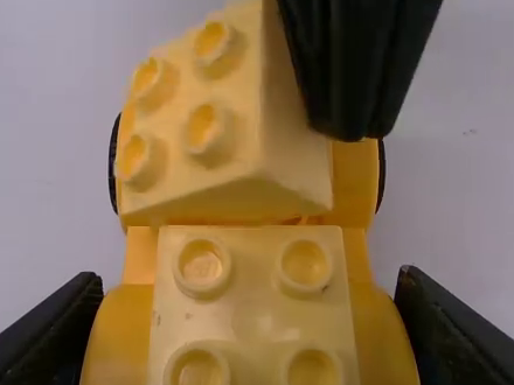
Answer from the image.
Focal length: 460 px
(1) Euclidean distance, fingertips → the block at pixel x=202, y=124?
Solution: About 4.4 cm
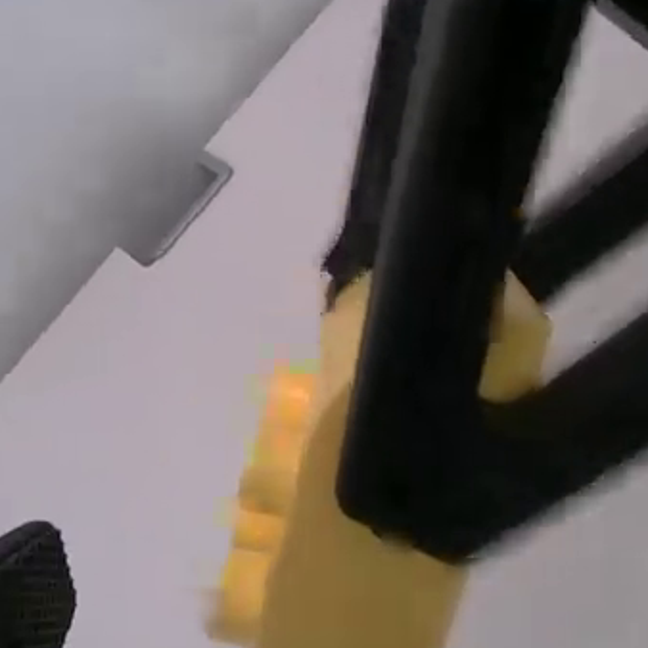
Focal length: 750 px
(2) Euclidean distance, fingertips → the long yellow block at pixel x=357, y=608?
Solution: About 1.5 cm
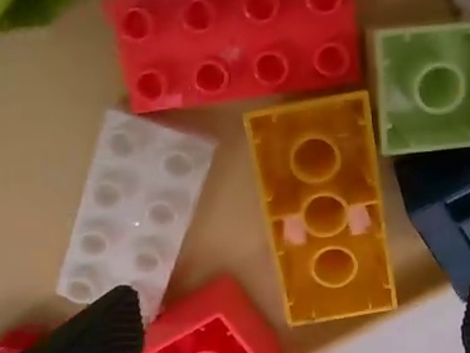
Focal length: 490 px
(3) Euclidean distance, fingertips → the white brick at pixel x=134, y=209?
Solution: About 7.1 cm
